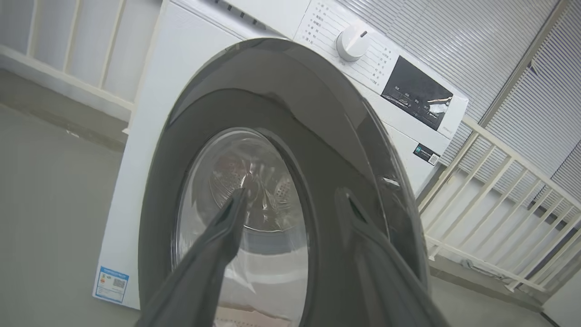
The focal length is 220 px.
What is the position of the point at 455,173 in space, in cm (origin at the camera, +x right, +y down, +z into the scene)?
(108.7, 9.4, 143.1)

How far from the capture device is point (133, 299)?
54.3 centimetres

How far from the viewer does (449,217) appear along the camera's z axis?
1.527 m

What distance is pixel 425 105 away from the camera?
1.331ft

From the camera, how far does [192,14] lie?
13.66 inches

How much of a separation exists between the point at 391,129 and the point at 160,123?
42.8 centimetres

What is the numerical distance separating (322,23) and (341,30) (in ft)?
0.111

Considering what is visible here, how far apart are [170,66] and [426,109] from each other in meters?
0.465

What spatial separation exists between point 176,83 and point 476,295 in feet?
7.244

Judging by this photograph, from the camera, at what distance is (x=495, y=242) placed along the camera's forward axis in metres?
1.602

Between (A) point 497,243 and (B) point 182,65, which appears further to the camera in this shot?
(A) point 497,243

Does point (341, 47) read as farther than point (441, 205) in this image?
No

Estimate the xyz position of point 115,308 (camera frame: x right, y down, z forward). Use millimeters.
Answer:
(-453, 386, 550)

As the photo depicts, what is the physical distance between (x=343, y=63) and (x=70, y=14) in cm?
124.1

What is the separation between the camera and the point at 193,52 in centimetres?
36.8

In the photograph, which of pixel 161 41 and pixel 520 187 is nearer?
pixel 161 41

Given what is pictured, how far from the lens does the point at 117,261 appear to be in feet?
1.645

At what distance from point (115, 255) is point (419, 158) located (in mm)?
700

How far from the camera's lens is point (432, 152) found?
0.429 metres

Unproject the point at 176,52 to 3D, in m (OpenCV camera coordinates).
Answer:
(-0.190, -0.181, 0.366)

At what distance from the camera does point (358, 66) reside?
1.236ft
